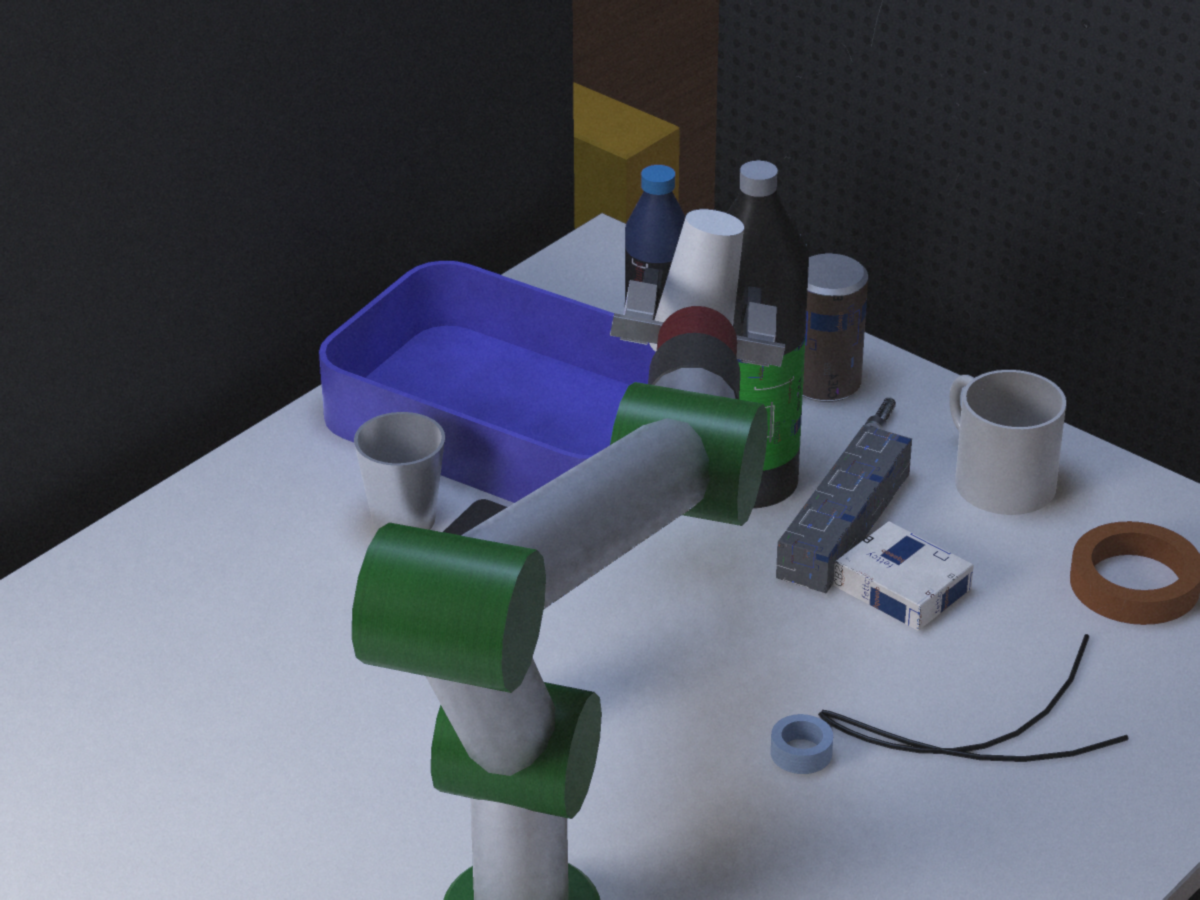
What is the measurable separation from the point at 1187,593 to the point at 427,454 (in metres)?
0.64

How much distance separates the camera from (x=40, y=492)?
2454 mm

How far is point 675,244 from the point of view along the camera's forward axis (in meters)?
2.57

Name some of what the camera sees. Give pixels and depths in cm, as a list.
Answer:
- box (843, 507): 240.0 cm

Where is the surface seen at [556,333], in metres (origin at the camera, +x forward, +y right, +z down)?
(2.625, -0.040, -0.107)

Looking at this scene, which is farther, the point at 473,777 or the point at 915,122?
the point at 915,122

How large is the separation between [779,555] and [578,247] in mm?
545

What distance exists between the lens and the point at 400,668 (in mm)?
1722

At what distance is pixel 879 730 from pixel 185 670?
555 mm

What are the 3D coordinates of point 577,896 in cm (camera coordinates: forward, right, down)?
(204.2, -1.6, 31.8)

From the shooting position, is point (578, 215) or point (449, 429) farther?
point (578, 215)

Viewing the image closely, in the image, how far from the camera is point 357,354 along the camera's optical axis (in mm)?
2594

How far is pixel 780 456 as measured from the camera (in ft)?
8.01

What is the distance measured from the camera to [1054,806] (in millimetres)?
2165

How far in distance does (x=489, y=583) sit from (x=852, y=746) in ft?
2.02

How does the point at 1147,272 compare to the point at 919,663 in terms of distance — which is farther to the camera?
the point at 1147,272

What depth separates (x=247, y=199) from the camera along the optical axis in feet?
8.24

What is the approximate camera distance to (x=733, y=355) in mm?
2119
